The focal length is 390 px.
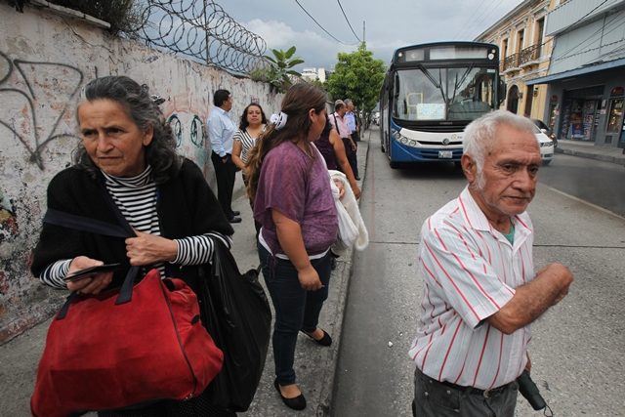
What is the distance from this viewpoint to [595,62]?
18891 mm

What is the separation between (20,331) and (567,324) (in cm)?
423

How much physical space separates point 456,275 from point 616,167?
14722 mm

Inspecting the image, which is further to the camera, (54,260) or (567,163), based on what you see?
(567,163)

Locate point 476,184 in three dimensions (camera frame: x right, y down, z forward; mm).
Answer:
(557, -83, 1331)

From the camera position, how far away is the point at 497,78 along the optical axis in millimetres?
9312

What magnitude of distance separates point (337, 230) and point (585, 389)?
194 cm

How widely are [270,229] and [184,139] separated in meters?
3.95

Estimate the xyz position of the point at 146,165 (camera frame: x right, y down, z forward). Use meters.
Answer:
(-0.62, -0.16, 1.46)

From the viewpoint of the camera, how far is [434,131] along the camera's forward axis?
9.26 meters

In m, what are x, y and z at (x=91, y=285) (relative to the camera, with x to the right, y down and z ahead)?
(-0.72, 0.25, 1.27)

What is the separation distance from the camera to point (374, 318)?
3.50m

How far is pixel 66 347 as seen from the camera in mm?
1137

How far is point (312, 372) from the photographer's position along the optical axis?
99.7 inches

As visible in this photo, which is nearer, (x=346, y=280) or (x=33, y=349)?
(x=33, y=349)

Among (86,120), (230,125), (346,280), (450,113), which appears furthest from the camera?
(450,113)

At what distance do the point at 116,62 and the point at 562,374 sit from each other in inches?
179

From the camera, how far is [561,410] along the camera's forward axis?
233cm

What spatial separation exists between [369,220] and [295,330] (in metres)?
4.58

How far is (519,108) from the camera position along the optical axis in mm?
29344

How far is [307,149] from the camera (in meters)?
2.00

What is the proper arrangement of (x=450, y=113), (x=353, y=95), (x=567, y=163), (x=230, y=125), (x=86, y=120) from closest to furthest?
(x=86, y=120), (x=230, y=125), (x=450, y=113), (x=567, y=163), (x=353, y=95)

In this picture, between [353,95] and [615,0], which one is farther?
[353,95]
